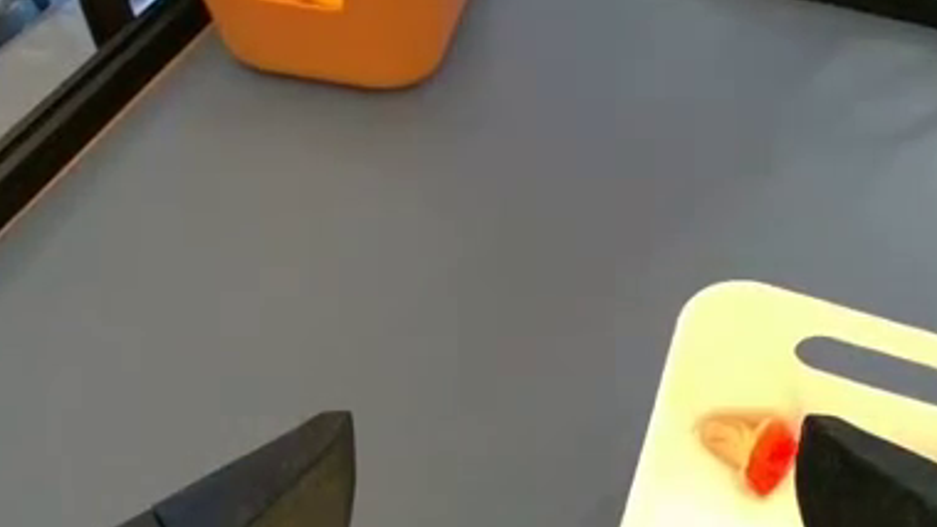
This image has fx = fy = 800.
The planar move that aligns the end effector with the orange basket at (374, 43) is 0.077m to the left and 0.047m up.
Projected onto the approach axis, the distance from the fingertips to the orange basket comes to 0.332m.
